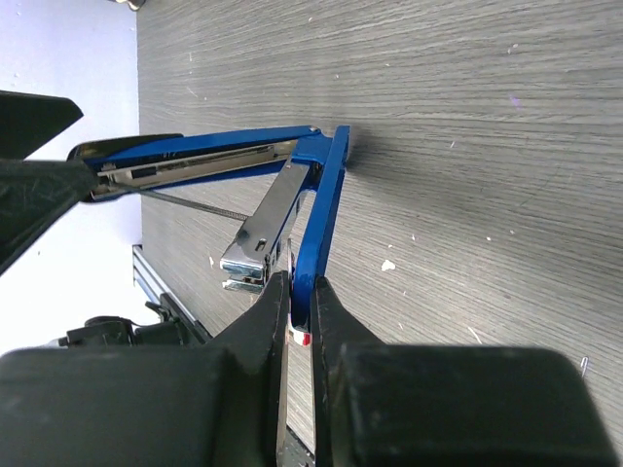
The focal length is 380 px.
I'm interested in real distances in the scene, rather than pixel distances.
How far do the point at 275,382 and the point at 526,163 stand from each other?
0.502 feet

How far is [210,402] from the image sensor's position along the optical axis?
36 millimetres

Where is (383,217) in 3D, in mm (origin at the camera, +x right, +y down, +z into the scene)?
(48, -13, 237)

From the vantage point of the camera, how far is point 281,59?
0.31 metres

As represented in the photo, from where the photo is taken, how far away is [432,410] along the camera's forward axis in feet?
0.10

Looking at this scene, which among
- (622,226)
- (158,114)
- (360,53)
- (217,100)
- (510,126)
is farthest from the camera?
(158,114)

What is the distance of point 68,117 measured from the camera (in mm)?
247

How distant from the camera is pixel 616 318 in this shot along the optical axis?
147 millimetres

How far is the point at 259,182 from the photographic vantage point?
0.35 metres

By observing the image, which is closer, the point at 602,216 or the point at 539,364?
the point at 539,364

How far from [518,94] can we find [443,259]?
0.283 feet

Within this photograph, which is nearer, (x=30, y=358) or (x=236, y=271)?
(x=30, y=358)

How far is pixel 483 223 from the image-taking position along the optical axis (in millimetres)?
186

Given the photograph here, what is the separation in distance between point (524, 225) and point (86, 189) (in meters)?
0.21

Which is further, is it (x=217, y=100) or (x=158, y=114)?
(x=158, y=114)

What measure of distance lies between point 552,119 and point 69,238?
775mm

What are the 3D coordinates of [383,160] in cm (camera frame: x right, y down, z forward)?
(4.7, -4.7, 23.3)

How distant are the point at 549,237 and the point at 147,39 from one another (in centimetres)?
62.2

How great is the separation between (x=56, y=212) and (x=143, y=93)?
0.52 meters

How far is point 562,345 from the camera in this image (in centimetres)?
16.3

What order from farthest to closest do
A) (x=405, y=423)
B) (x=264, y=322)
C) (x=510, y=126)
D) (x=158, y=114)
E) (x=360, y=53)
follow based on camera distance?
(x=158, y=114)
(x=360, y=53)
(x=510, y=126)
(x=264, y=322)
(x=405, y=423)

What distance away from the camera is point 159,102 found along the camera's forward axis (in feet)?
1.85

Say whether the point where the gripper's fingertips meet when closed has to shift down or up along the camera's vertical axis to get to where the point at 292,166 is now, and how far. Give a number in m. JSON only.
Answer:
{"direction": "up", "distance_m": 0.056}

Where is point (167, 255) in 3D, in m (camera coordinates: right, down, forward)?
(-0.219, 0.028, 0.604)

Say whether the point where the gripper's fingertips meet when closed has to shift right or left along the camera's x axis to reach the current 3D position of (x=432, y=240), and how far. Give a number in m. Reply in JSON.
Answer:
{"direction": "right", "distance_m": 0.072}

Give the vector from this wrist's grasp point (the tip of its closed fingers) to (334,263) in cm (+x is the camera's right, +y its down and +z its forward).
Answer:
(2.3, 0.1, 13.0)

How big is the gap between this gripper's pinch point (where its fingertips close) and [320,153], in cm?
9.4
